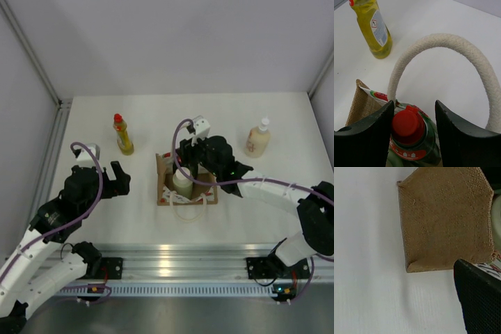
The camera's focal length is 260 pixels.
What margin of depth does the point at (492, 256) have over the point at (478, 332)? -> 14 cm
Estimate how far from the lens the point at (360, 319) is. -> 36 cm
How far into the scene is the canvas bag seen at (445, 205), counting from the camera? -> 31 cm
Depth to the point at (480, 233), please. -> 27 cm
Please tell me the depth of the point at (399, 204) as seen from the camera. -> 40 cm
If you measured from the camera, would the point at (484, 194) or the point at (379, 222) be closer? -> the point at (484, 194)
